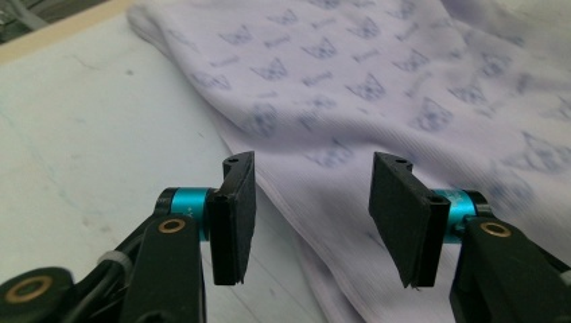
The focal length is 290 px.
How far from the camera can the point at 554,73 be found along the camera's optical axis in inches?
9.61

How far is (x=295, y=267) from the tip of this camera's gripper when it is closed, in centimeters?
6.9

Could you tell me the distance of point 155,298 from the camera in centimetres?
5.0

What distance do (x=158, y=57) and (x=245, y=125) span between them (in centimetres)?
12.8

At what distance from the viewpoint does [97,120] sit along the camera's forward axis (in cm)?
22.1

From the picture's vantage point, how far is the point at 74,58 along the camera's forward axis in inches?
10.42

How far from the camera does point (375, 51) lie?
0.260m

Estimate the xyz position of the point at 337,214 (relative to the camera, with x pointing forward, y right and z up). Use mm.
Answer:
(170, 30, -31)

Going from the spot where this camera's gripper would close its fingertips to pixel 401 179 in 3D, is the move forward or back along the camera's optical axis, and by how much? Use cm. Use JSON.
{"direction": "back", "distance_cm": 2.8}

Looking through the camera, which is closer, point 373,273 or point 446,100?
point 373,273

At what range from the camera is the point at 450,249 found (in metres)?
0.164

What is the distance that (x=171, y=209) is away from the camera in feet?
0.261

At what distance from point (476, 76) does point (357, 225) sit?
176 millimetres

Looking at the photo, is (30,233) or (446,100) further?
(446,100)

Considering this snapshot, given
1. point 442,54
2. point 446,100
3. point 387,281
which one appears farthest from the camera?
point 442,54

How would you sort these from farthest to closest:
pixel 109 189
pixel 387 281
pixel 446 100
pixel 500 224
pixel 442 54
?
pixel 442 54 > pixel 446 100 > pixel 109 189 > pixel 387 281 > pixel 500 224

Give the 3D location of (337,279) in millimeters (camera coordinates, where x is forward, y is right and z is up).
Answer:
(156, 28, -63)

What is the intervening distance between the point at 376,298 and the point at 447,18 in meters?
0.280

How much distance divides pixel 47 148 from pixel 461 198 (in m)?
0.253

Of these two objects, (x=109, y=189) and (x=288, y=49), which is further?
(x=288, y=49)

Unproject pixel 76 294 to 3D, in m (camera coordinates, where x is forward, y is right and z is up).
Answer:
(0.055, -0.040, -0.025)

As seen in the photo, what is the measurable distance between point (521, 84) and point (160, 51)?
312 millimetres

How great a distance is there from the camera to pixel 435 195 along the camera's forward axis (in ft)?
0.243

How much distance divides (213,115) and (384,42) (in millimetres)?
170

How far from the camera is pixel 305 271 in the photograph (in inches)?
6.25

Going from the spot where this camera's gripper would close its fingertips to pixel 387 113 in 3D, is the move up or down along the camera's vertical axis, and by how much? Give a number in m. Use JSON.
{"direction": "up", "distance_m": 0.043}

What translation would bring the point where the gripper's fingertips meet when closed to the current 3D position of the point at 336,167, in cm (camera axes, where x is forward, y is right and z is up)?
(6.6, 2.1, 0.4)
